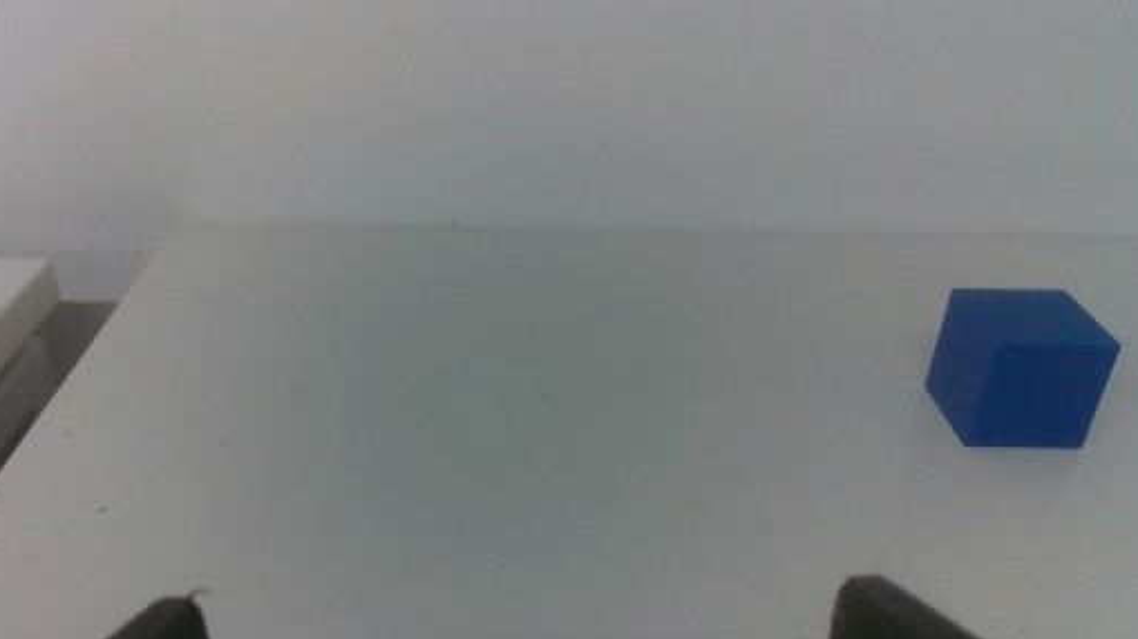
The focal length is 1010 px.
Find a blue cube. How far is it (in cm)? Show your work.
Location: (1020, 367)
Opposite edges: (1022, 289), (1022, 447)
Span in pixels = 447 - 289 = 158 px
Actual span ≈ 6.8 cm
Depth = focal length × actual span / span in pixels = 1010 × 6.8 / 158 = 43.5 cm
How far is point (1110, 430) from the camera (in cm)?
44.3
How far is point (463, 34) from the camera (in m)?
0.555
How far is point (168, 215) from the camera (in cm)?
61.3
